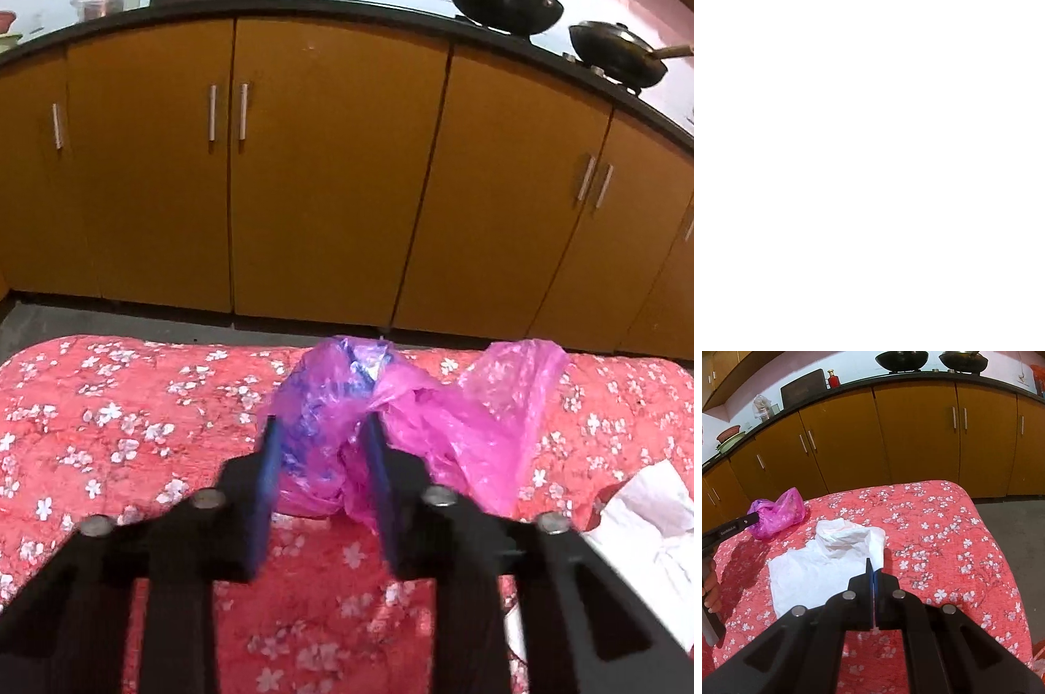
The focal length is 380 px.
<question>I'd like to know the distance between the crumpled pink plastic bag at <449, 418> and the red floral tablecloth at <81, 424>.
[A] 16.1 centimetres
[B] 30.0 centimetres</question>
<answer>[A] 16.1 centimetres</answer>
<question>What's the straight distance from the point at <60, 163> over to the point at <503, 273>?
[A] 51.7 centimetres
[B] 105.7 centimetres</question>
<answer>[B] 105.7 centimetres</answer>
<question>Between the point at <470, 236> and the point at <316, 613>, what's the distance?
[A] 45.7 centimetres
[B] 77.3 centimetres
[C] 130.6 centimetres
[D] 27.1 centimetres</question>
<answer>[B] 77.3 centimetres</answer>
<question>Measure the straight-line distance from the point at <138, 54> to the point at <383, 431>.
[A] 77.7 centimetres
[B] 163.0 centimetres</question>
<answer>[A] 77.7 centimetres</answer>
